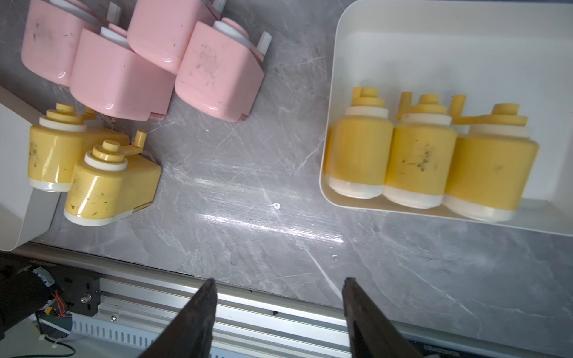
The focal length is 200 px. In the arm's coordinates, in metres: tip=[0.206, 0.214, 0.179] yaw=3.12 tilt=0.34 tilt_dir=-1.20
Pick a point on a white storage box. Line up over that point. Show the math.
White storage box: pixel (490, 51)
Where the gripper would land: (299, 196)
Error right in the picture ≈ 0.197 m
Error up in the picture ≈ 0.152 m
Picture right, in the arm's axes = (cos(yaw), sin(yaw)) = (cos(3.12), sin(3.12)) = (-1.000, 0.022)
Picture up, in the arm's axes = (-sin(yaw), cos(yaw)) = (-0.022, -1.000)
Move = error right × picture right + error up × picture up = 0.197 × (-1.000, 0.022) + 0.152 × (-0.022, -1.000) = (-0.200, -0.148) m
New position = tip + move = (0.206, 0.214) + (-0.200, -0.148) = (0.006, 0.066) m
Length of the move = √((-0.200)² + (-0.148)²) = 0.249 m
Lined up to begin with (within 0.02 m)? 0.249 ≥ 0.02, so no
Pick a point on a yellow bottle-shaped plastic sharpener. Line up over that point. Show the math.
Yellow bottle-shaped plastic sharpener: pixel (116, 178)
Where the gripper would land: (299, 196)
Error right in the picture ≈ -0.189 m
Error up in the picture ≈ 0.028 m
Picture right, in the arm's axes = (cos(yaw), sin(yaw)) = (cos(3.12), sin(3.12)) = (-1.000, 0.022)
Picture up, in the arm's axes = (-sin(yaw), cos(yaw)) = (-0.022, -1.000)
Move = error right × picture right + error up × picture up = -0.189 × (-1.000, 0.022) + 0.028 × (-0.022, -1.000) = (0.188, -0.032) m
New position = tip + move = (0.206, 0.214) + (0.188, -0.032) = (0.394, 0.182) m
Length of the move = √(0.188² + (-0.032)²) = 0.191 m
Lined up to begin with (within 0.02 m)? 0.191 ≥ 0.02, so no
